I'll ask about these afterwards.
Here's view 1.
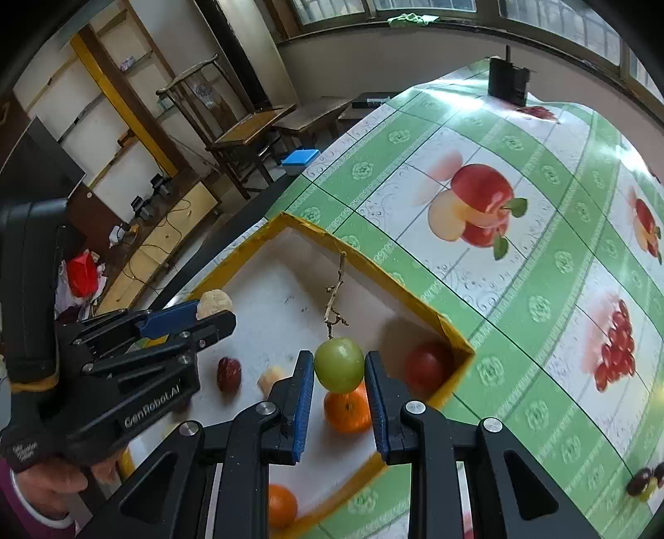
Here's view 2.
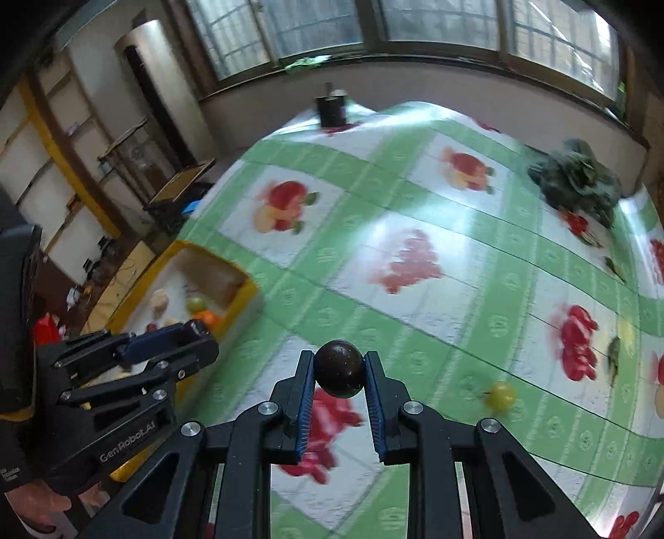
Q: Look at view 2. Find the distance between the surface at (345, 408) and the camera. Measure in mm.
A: 201 mm
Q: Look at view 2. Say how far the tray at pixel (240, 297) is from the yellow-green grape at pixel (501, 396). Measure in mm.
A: 249 mm
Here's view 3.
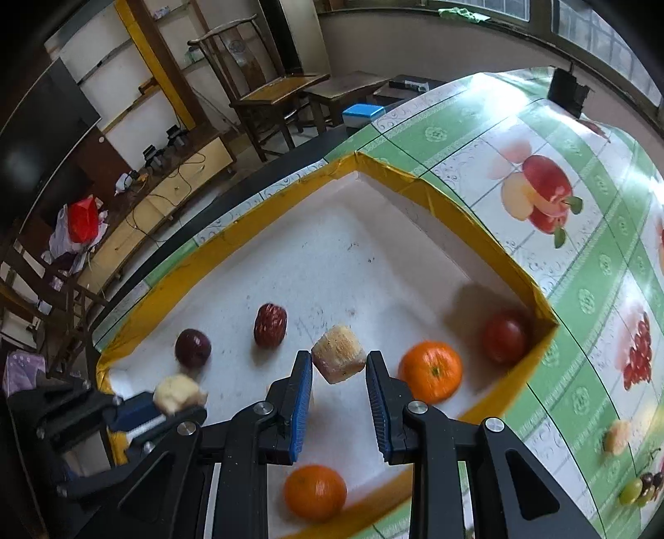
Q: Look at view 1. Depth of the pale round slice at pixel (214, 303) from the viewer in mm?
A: 172 mm
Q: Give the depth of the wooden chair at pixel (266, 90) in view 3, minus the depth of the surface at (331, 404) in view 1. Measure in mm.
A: 888 mm
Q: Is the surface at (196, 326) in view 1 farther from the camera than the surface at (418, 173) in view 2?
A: No
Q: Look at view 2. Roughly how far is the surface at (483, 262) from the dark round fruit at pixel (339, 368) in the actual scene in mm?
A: 221 mm
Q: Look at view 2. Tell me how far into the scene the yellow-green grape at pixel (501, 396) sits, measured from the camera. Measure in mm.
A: 160 mm
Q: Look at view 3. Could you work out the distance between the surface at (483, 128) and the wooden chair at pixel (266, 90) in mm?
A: 1386 mm
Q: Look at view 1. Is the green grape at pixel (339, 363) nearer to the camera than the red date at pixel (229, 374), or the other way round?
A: The green grape
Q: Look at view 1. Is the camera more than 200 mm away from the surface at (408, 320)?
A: No
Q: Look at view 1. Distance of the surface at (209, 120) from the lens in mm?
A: 1146 mm
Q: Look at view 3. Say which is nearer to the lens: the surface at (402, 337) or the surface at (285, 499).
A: The surface at (285, 499)
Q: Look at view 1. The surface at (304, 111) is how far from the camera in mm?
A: 1038 mm
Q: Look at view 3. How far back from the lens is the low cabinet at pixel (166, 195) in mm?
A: 1209 mm
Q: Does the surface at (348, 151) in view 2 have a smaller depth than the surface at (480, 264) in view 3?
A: No
